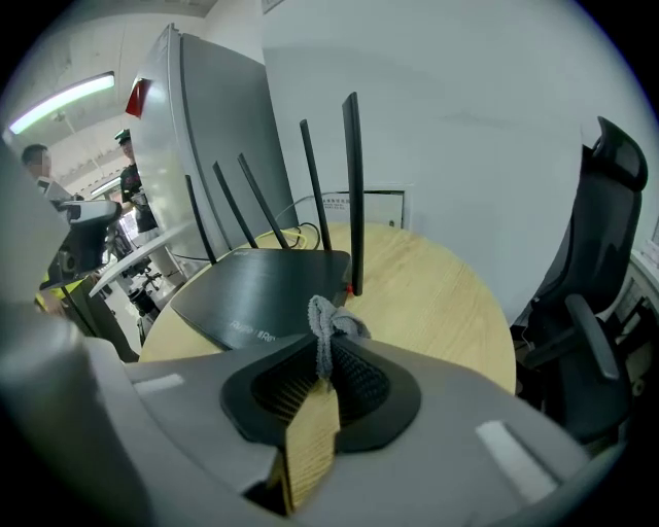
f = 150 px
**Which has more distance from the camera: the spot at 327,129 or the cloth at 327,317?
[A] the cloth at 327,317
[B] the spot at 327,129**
B

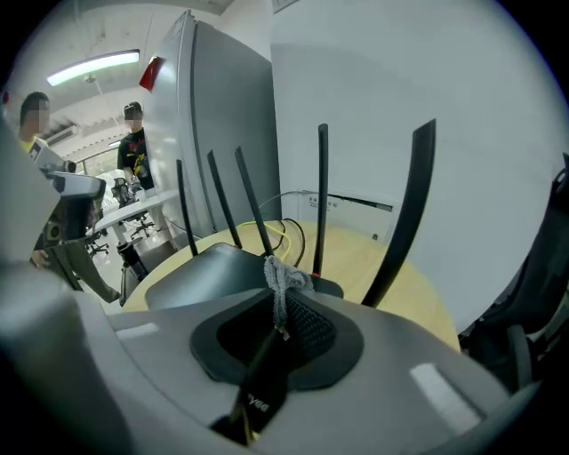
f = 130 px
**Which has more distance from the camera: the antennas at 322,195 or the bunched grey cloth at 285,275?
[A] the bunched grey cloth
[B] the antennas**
B

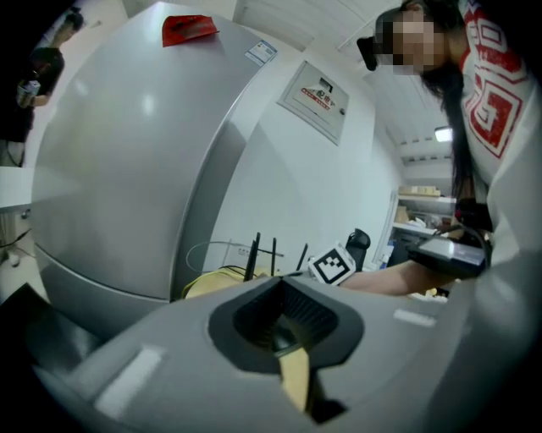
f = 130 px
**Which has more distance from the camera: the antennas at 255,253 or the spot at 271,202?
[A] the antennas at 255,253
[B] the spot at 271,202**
B

